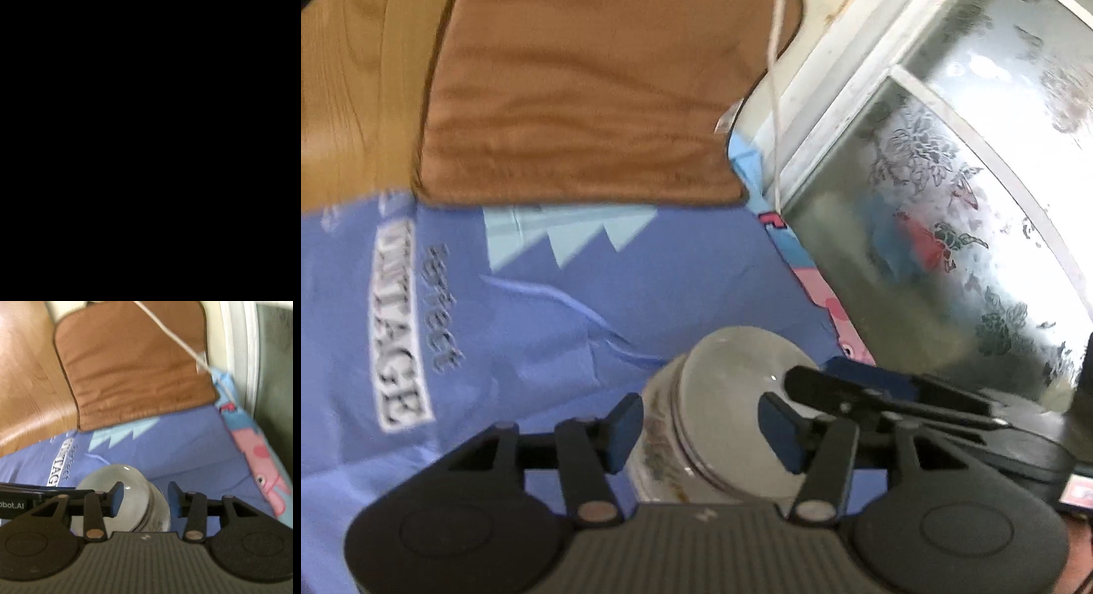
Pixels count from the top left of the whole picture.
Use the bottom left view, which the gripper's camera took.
I want to know how far the surface at (86,370) is from the camera.
[a] 21.1 cm [b] 11.5 cm [c] 38.8 cm
=> [c] 38.8 cm
Checking: how far is the surface at (166,348) from my camera right now?
[a] 65.2 cm [b] 20.8 cm [c] 36.9 cm [d] 115.3 cm
=> [c] 36.9 cm
How far is the surface at (216,347) from where the picture was taken?
[a] 38.6 cm [b] 59.3 cm
=> [a] 38.6 cm
Tell me how far into the scene the surface at (31,423) sits, measured from the camera.
[a] 48.3 cm [b] 22.1 cm [c] 105.5 cm
=> [a] 48.3 cm
Find the depth of the surface at (286,419).
[a] 50.3 cm [b] 30.7 cm
=> [b] 30.7 cm
Compute the depth of the surface at (245,319) in camera coordinates.
[a] 57.9 cm [b] 27.6 cm
=> [b] 27.6 cm
